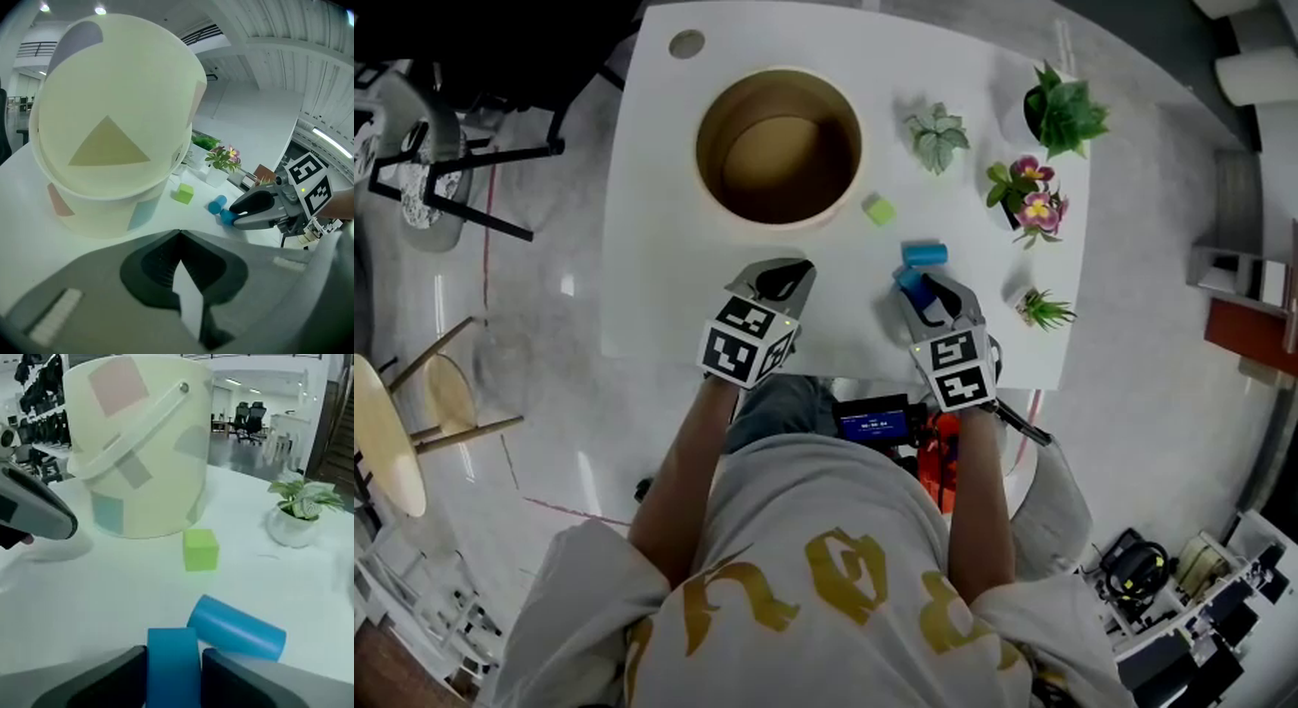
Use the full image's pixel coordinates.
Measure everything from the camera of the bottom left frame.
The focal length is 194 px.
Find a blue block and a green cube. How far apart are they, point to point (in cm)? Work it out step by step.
Blue block: at (175, 681), depth: about 9.7 cm
Green cube: at (200, 549), depth: about 17.1 cm
Gap in the image plane: about 7.8 cm
Depth gap = 17.1 - 9.7 = 7.4 cm
Total distance = sqrt(gap in the image plane^2 + depth gap^2) = sqrt(7.8^2 + 7.4^2) = 10.8 cm
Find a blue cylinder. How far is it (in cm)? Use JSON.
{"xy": [237, 628], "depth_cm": 11.3}
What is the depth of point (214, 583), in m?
0.18
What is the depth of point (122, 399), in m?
0.14
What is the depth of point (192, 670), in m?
0.10
